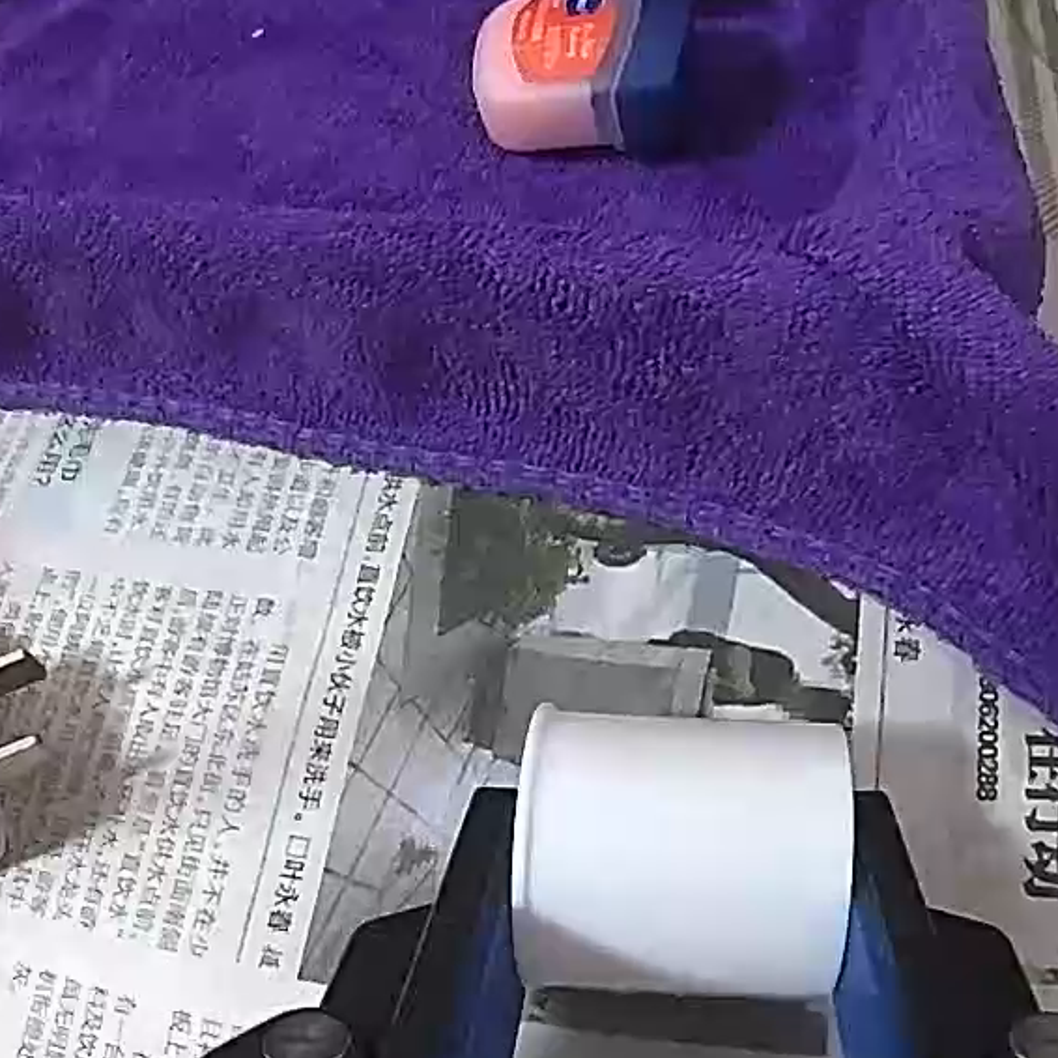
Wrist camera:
If the white roll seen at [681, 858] gets picked up only if it is not farther from the camera than the blue lid, does the white roll get picked up?
A) no
B) yes
-> B
Imagine walking toward the camera from a point far beyond both objects along its line of sight. Which would you reach second, the blue lid or the white roll?
A) the blue lid
B) the white roll
-> B
